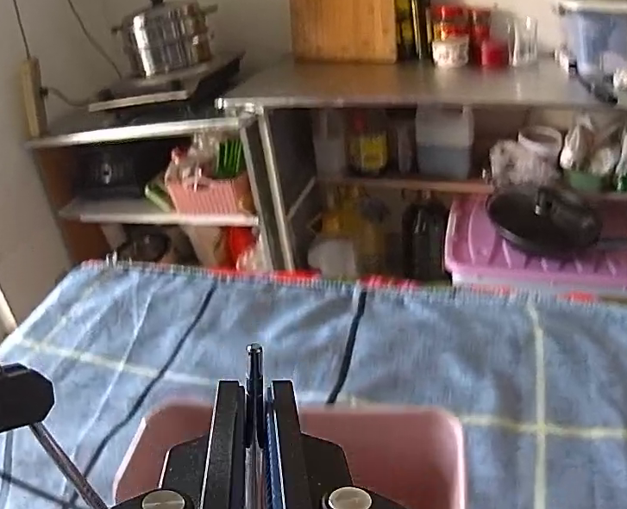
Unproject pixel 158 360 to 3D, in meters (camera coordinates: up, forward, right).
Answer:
(-0.101, 0.484, -0.147)

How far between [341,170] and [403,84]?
0.414 m

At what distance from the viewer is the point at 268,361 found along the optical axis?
0.467 metres

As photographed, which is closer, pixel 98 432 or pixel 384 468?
pixel 384 468

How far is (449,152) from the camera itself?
1434 mm

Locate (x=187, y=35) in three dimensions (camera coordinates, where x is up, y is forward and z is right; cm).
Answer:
(59.3, 131.6, -32.6)

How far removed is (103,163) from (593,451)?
151.7 centimetres

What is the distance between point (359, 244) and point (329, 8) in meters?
0.704

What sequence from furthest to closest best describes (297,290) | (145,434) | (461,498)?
(297,290), (145,434), (461,498)

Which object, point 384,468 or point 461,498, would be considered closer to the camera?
point 461,498

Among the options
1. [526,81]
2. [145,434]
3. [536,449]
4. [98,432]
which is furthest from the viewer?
[526,81]

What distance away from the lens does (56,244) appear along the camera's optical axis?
5.141 ft

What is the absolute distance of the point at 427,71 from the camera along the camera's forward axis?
4.175 feet

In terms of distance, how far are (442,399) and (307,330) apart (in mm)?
148

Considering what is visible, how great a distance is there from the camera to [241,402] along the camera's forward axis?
0.110 meters

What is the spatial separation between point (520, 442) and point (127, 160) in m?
1.400

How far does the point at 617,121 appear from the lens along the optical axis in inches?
47.70

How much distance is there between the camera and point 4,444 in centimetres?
39.4

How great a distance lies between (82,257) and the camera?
1.649 m

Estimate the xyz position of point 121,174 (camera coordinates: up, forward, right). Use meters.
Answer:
(0.243, 1.504, -0.571)

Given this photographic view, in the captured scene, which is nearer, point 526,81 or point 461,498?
point 461,498

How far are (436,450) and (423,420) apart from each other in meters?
0.016

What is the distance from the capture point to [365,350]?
46.1 centimetres
